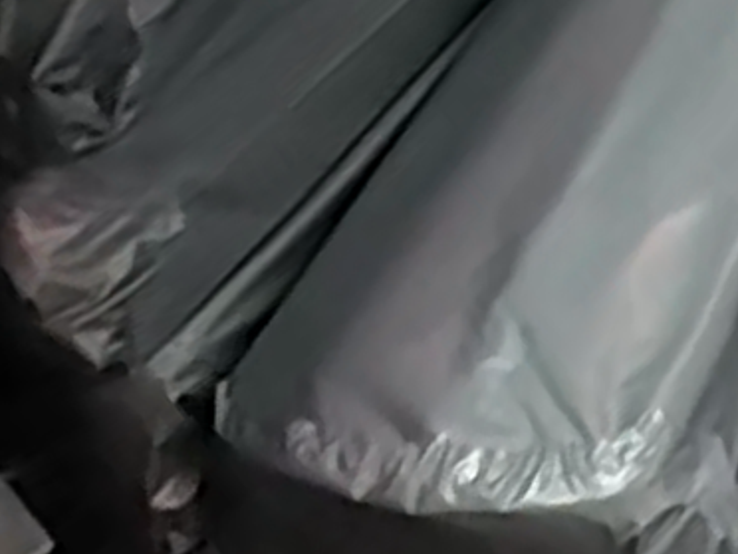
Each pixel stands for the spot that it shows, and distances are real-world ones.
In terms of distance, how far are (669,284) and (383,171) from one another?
0.173 m

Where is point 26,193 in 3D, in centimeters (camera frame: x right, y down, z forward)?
(-13.2, -3.3, 58.4)

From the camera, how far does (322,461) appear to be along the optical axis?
0.599 meters

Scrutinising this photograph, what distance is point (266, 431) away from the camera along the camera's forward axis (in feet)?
2.053

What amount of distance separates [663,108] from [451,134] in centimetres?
11.3

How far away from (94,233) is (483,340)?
0.171 meters

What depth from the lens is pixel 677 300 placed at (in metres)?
0.626

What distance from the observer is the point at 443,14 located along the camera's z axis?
0.828 meters

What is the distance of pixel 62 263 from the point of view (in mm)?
592

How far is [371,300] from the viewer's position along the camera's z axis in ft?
2.146

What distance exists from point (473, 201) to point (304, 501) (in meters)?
0.164

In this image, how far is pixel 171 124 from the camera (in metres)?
0.618

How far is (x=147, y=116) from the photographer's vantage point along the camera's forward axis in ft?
1.964

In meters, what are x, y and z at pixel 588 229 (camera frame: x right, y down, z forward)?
(0.106, -0.023, 0.677)

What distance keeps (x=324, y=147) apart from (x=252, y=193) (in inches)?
2.55

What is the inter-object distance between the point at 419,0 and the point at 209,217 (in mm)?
229

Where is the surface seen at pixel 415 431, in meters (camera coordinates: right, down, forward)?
(0.020, 0.064, 0.594)

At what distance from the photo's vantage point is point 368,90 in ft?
2.480
